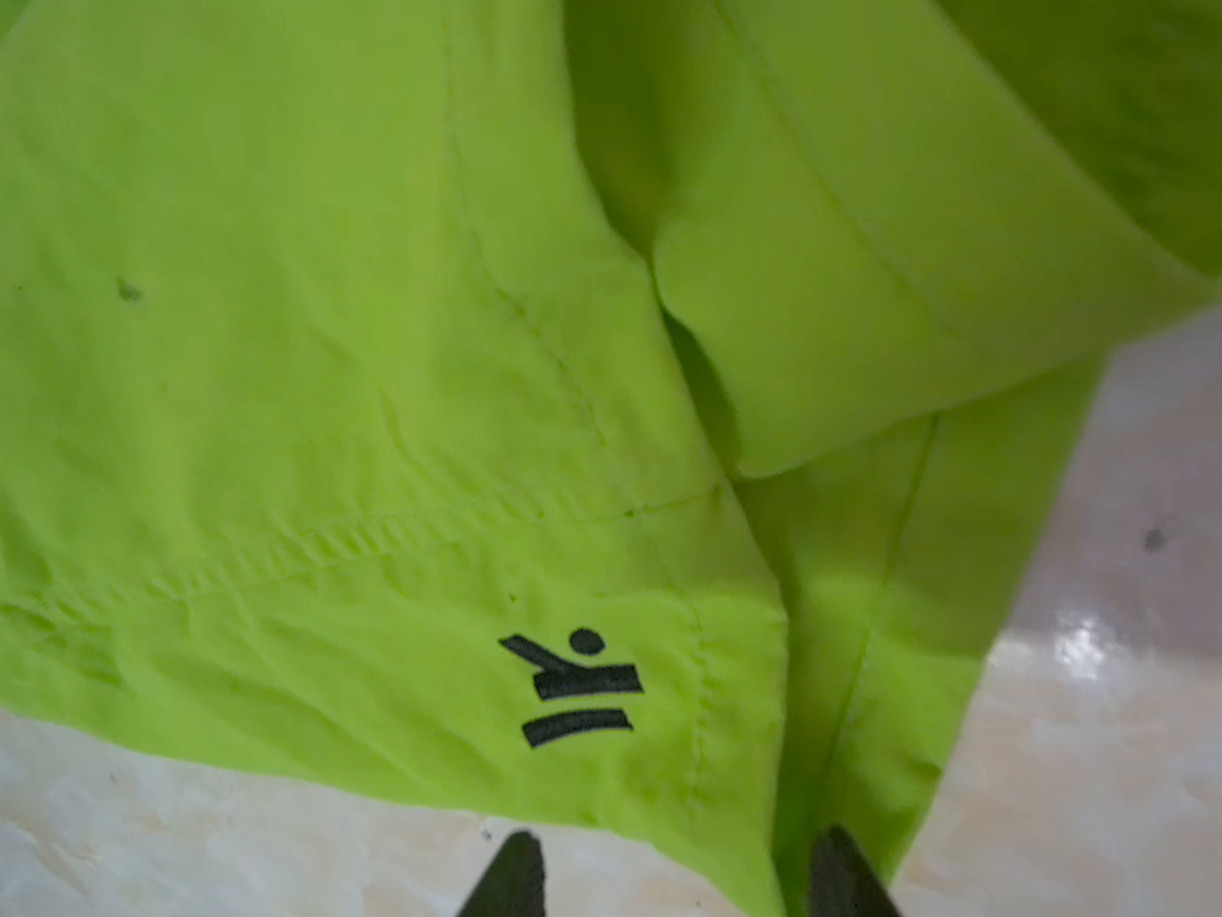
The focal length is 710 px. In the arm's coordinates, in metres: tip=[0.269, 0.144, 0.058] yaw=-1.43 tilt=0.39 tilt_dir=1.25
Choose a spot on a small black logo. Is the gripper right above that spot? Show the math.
Small black logo: at (567, 679)
Spot straight below the gripper: (731, 706)
Error right in the picture ~ -0.034 m
Error up in the picture ~ -0.001 m
Picture right, in the arm's axes = (cos(yaw), sin(yaw)) = (cos(-1.43), sin(-1.43)) = (0.140, -0.990)
Picture up, in the arm's axes = (-sin(yaw), cos(yaw)) = (0.990, 0.140)
Move = error right * picture right + error up * picture up = -0.034 * (0.140, -0.990) + (-0.001) * (0.990, 0.140) = (-0.006, 0.034) m
New position = tip + move = (0.269, 0.144) + (-0.006, 0.034) = (0.263, 0.178) m
Length of the move = sqrt((-0.006)**2 + 0.034**2) = 0.035 m
Lined up (within 0.02 m)? 0.035 >= 0.02, so no
